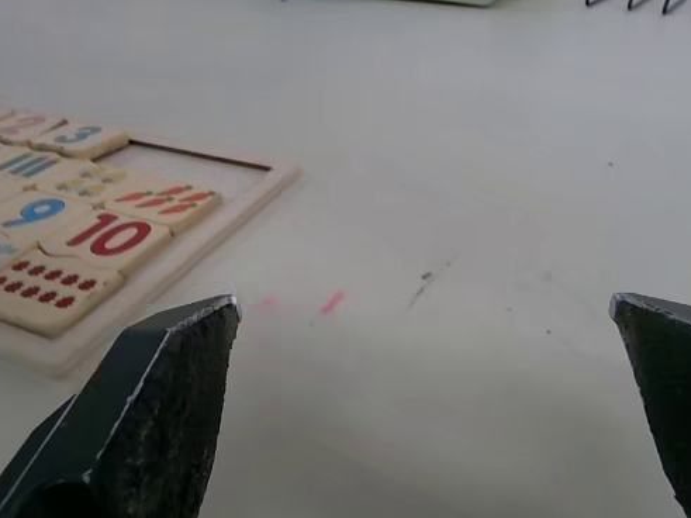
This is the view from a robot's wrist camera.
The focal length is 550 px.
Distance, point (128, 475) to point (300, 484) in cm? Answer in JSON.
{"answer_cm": 5.9}
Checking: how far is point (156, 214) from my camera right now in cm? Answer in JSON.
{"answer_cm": 19.8}
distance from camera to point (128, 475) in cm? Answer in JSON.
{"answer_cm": 6.2}
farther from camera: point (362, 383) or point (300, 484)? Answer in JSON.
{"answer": "point (362, 383)"}
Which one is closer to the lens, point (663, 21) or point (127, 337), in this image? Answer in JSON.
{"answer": "point (127, 337)"}
